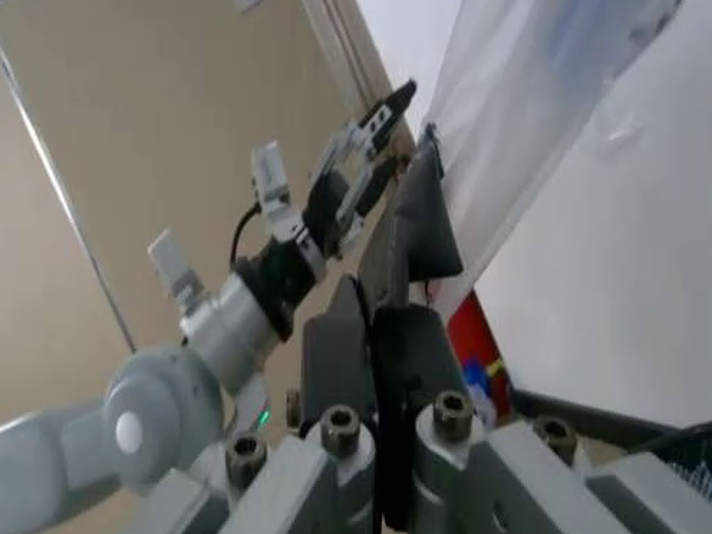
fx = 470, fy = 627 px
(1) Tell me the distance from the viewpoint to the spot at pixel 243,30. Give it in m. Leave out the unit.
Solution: 2.108
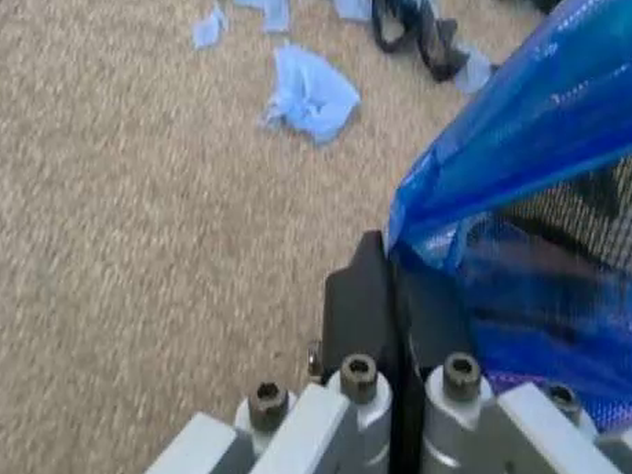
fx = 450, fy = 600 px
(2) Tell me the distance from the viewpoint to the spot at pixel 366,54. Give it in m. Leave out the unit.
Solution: 0.344
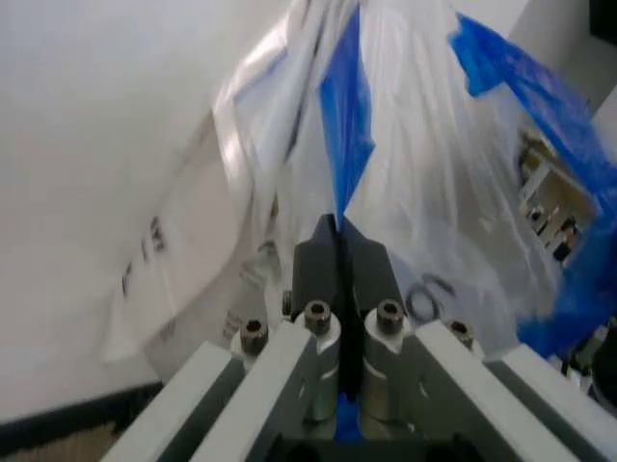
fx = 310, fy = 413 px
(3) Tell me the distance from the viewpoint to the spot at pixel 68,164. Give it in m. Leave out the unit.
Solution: 0.296
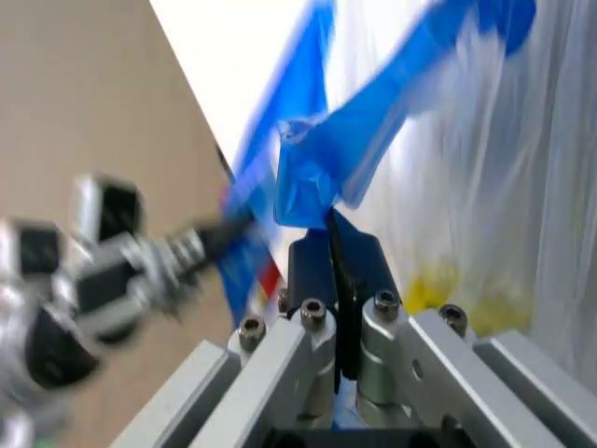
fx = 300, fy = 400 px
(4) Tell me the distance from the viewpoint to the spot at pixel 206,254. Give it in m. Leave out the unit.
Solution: 0.196
